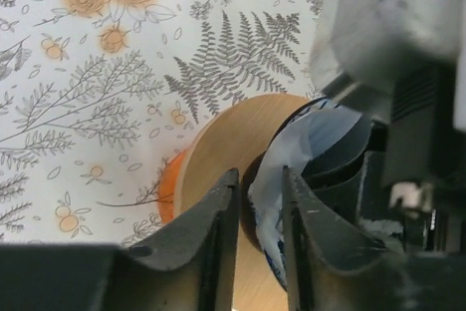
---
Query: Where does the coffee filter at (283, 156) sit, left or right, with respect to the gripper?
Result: right
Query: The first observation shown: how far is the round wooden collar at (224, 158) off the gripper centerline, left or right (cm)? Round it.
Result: 2 left
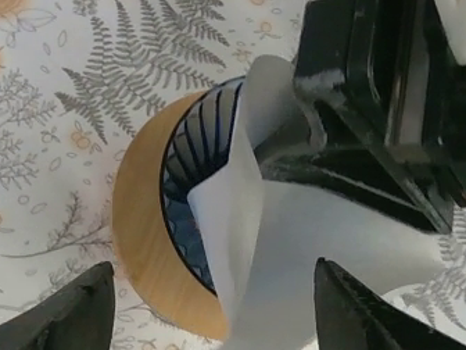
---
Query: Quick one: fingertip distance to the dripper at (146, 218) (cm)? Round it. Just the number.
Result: 9
